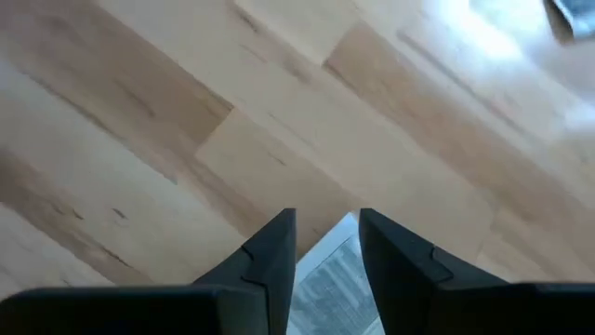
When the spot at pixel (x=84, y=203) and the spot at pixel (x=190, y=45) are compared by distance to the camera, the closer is the spot at pixel (x=84, y=203).
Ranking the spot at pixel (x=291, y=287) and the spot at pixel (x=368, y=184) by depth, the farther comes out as the spot at pixel (x=368, y=184).
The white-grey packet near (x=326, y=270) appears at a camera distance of 13.3 cm.
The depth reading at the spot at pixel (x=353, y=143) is 14.8 cm.
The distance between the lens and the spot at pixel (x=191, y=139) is 13.4 cm.
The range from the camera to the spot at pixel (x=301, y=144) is 14.3 cm.
